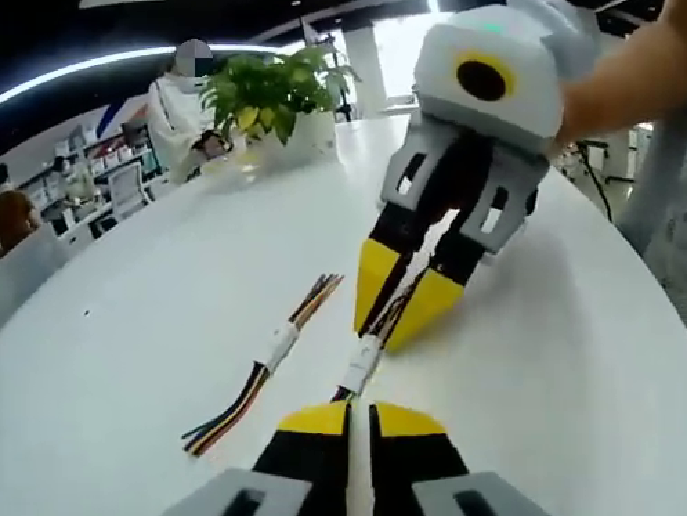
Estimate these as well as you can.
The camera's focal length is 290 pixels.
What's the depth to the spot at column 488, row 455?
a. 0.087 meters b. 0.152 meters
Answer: a
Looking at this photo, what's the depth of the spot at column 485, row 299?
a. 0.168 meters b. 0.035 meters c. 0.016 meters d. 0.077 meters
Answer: a
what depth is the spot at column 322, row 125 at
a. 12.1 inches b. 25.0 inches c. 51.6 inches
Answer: b
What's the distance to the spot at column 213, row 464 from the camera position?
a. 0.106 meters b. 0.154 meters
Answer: a
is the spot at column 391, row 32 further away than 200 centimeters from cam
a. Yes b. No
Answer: a
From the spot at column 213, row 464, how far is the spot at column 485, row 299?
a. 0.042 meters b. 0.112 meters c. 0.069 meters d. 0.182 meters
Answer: d
